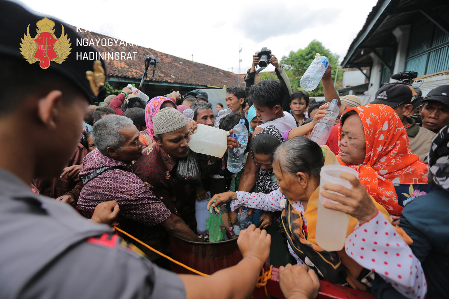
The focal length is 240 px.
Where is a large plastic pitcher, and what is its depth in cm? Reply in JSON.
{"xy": [332, 217], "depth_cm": 82.7}
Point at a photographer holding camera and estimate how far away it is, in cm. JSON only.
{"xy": [277, 70], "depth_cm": 224.3}
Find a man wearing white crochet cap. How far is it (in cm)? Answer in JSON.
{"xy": [167, 164], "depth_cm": 141.0}
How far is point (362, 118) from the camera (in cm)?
123.0
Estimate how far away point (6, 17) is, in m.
0.586
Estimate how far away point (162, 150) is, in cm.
141.7
